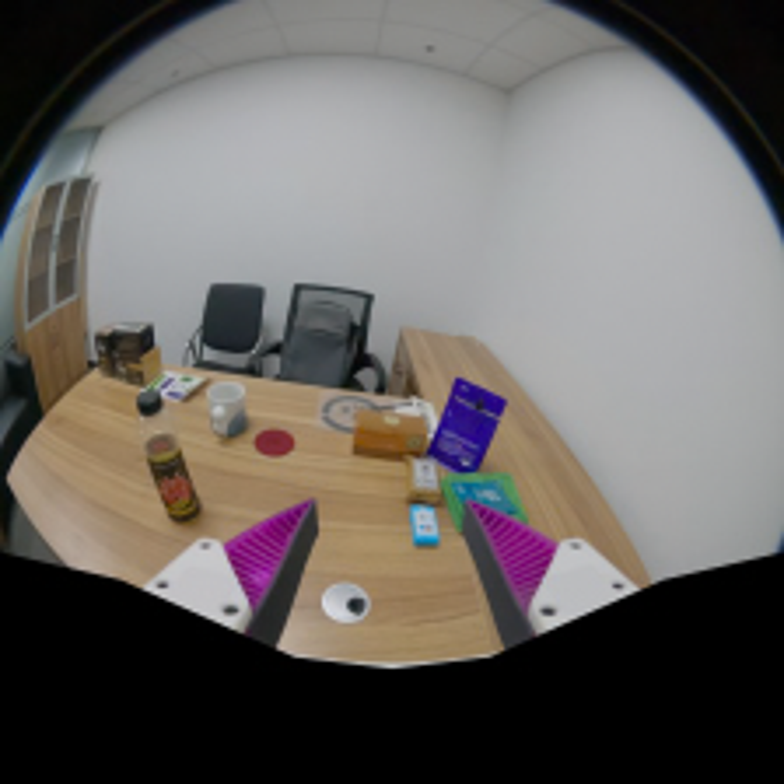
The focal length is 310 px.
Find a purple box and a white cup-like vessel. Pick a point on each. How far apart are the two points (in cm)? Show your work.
Purple box: at (470, 428), depth ≈ 63.6 cm
White cup-like vessel: at (229, 411), depth ≈ 56.4 cm
Gap across the image ≈ 50.4 cm
Depth gap = 63.6 - 56.4 = 7.2 cm
Straight-line distance = √(gap across the image² + depth gap²) = √(50.4² + 7.2²) = 50.9 cm
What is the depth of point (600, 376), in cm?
78.8
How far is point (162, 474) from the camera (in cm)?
32.9
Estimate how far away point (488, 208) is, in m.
1.603
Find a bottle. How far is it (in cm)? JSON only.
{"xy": [169, 481], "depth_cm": 33.9}
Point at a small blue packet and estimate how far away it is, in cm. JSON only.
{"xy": [425, 526], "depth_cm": 48.5}
